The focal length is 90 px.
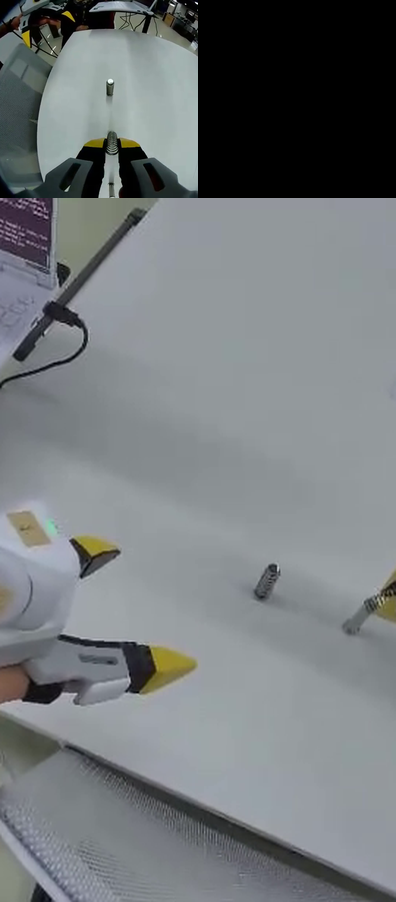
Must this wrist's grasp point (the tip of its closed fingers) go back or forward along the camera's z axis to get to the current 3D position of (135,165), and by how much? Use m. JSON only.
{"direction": "back", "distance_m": 0.077}

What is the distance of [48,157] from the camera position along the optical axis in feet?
0.565

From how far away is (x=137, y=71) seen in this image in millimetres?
237

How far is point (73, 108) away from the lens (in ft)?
0.706

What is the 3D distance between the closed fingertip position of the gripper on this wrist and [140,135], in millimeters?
94

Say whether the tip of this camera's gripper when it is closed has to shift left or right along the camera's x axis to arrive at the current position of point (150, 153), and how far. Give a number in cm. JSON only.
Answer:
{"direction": "right", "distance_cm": 10.2}

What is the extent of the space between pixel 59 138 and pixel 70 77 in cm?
17.6

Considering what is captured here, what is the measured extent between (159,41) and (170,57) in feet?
0.422

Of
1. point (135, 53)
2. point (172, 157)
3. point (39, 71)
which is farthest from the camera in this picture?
point (135, 53)

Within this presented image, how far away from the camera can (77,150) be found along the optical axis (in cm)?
17.8

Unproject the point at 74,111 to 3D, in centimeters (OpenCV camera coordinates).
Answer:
(-6.1, 3.1, 21.2)

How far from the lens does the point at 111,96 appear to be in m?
0.216

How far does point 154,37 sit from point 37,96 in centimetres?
60.3

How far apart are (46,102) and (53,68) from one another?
132mm

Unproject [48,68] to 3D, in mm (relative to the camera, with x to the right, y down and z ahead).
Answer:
(-193, -111, 272)

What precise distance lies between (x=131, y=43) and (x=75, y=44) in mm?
238

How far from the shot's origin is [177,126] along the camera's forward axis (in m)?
0.165

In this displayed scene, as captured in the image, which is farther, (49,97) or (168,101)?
(49,97)

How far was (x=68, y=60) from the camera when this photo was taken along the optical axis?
0.917ft

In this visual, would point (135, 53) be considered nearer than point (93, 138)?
No

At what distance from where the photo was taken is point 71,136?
0.190m

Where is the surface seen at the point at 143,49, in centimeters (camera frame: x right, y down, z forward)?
(16.8, -20.2, 27.6)

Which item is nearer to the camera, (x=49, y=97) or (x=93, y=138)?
(x=93, y=138)

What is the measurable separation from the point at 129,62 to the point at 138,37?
20.9 cm

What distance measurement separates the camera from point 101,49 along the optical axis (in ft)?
0.931

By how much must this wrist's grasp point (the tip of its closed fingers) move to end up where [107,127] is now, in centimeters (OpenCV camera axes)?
(-0.1, 0.0, 6.8)

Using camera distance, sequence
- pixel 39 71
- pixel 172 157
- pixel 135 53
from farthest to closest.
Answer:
pixel 135 53 → pixel 39 71 → pixel 172 157
